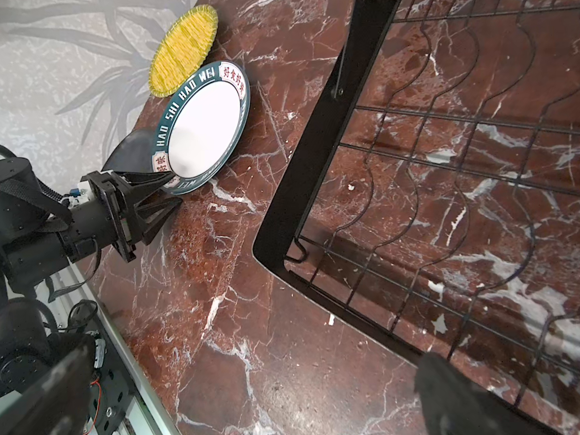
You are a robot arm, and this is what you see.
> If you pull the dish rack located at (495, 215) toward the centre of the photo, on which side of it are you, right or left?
left
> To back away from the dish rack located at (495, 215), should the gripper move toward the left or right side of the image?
left
